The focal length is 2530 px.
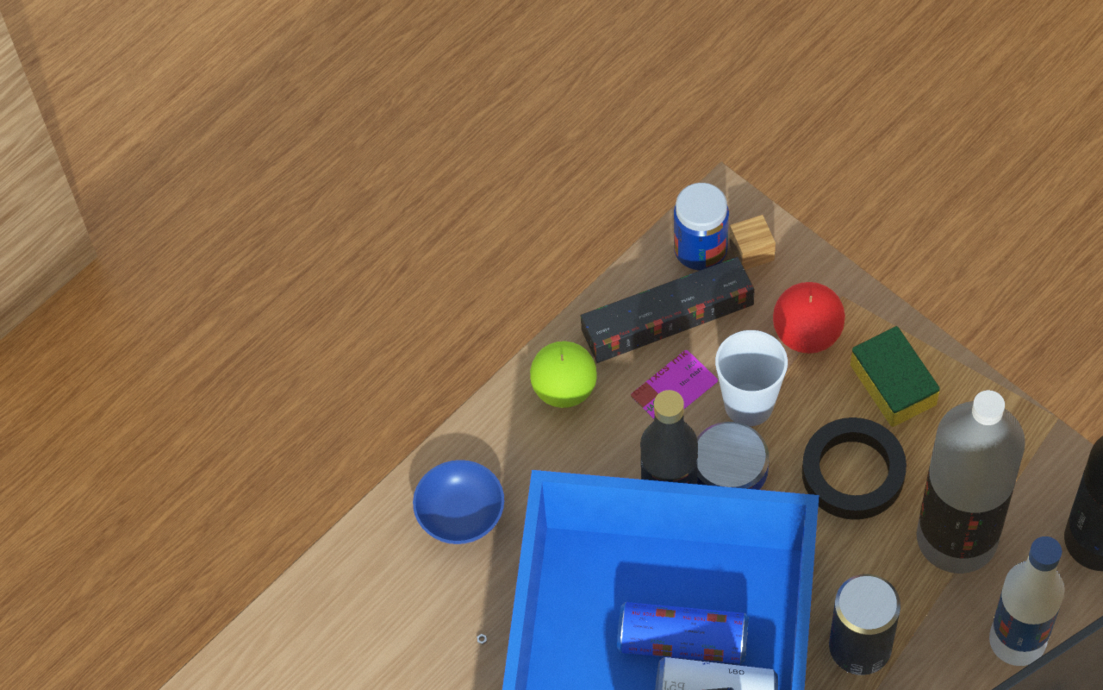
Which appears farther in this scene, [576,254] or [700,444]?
[576,254]

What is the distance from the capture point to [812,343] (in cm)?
279.1

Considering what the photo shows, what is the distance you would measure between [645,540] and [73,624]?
1.137 m

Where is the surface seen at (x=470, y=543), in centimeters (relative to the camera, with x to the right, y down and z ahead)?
(-8.8, 21.5, 274.5)

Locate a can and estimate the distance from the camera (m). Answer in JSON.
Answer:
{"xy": [682, 632], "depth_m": 2.627}

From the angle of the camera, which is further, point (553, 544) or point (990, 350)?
point (990, 350)

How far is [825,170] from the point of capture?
3.853 metres

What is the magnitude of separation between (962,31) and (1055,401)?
65.7 centimetres

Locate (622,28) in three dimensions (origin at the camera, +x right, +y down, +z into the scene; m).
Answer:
(0.112, -0.498, 3.994)

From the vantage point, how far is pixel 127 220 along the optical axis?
3.863 metres

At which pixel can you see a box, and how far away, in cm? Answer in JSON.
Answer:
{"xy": [667, 310], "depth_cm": 283.0}

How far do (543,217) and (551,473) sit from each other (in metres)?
1.231

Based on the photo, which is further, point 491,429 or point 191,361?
point 191,361

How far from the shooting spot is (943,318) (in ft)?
12.211

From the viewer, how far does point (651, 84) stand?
12.931ft

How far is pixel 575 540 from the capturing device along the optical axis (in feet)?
8.983

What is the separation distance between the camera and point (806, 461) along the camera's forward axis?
274.8cm

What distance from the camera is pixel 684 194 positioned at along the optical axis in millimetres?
2826

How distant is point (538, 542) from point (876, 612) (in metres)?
0.362
